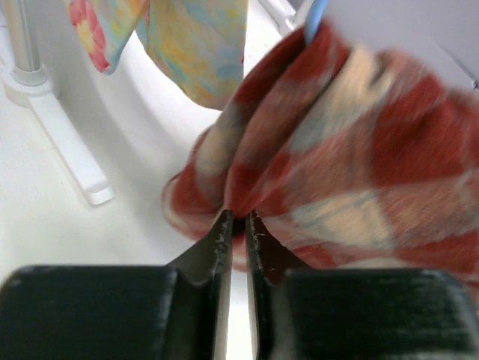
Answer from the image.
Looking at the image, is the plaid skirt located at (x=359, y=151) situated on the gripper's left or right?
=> Right.
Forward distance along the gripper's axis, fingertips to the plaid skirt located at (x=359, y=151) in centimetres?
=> About 1.5 cm.
